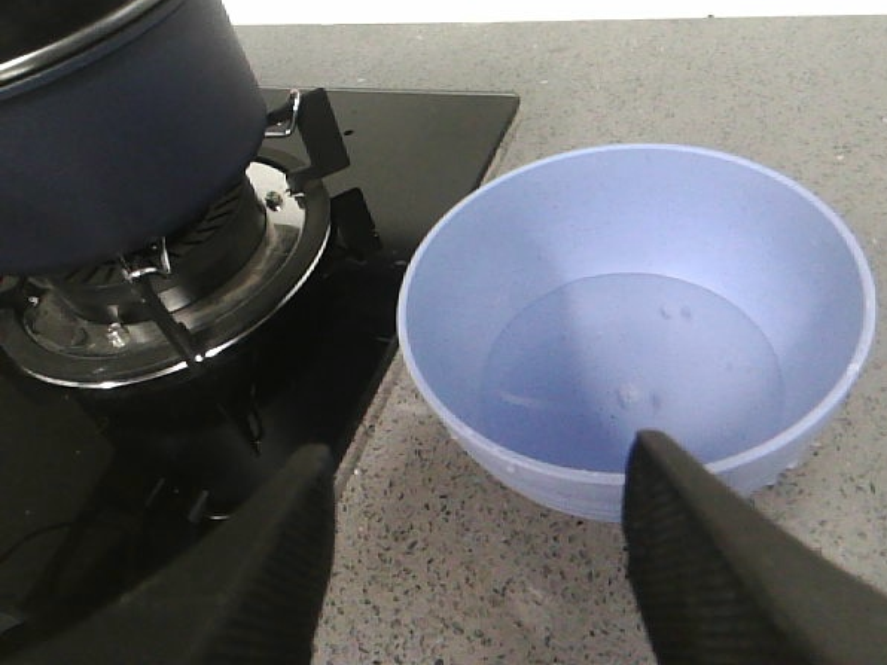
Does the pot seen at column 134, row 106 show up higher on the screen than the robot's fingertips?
Yes.
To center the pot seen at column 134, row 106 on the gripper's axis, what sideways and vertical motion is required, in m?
Shift 0.126 m left and 0.040 m up.
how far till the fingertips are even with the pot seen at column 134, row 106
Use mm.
Estimated 181 mm.
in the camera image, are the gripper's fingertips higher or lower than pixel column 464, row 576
In the camera image, the gripper's fingertips appear higher than pixel column 464, row 576.
